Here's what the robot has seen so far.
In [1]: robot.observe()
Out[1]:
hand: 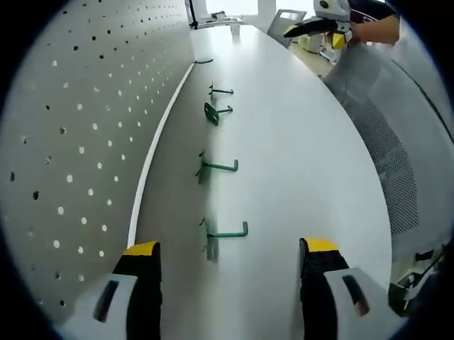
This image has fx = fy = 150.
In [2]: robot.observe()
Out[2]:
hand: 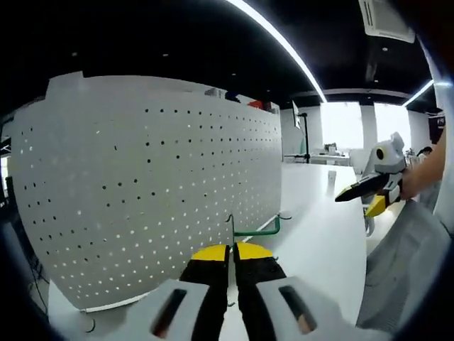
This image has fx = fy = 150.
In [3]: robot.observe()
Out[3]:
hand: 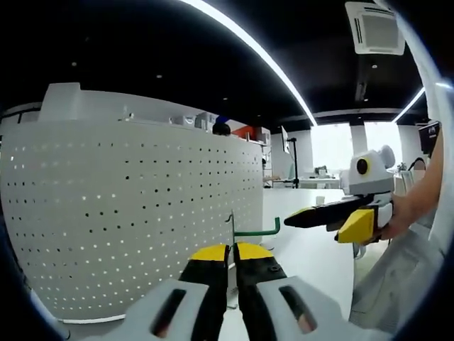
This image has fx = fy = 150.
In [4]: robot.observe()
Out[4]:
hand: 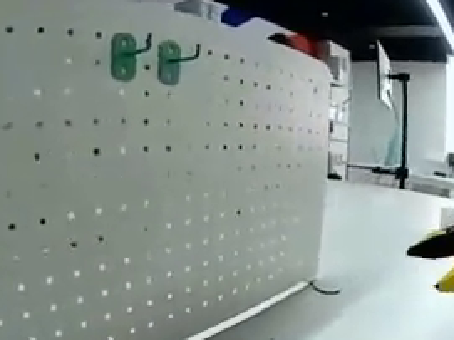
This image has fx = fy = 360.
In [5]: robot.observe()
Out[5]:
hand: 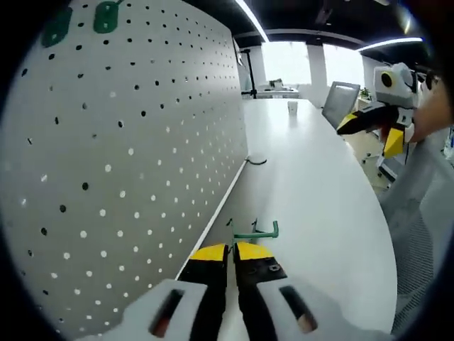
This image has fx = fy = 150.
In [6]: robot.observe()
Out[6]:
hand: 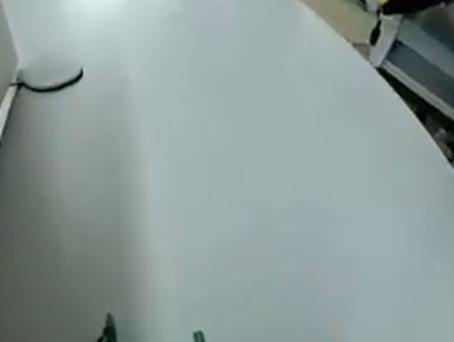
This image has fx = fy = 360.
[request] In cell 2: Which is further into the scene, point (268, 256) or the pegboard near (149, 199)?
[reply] The pegboard near (149, 199)
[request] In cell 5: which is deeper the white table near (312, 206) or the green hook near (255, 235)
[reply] The white table
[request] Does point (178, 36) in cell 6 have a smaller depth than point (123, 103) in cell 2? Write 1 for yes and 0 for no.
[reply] 0
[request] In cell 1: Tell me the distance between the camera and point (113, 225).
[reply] 11.0 centimetres
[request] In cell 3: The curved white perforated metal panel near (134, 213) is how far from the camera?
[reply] 20.4 centimetres
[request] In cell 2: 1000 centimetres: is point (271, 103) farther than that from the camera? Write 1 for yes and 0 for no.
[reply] 0
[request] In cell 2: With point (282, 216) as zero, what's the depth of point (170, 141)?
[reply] -30.9 centimetres
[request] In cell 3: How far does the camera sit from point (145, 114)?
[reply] 235.0 centimetres
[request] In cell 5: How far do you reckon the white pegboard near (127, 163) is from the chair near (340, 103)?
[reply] 113.0 centimetres
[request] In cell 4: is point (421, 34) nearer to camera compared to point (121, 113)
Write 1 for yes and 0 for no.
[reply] 0
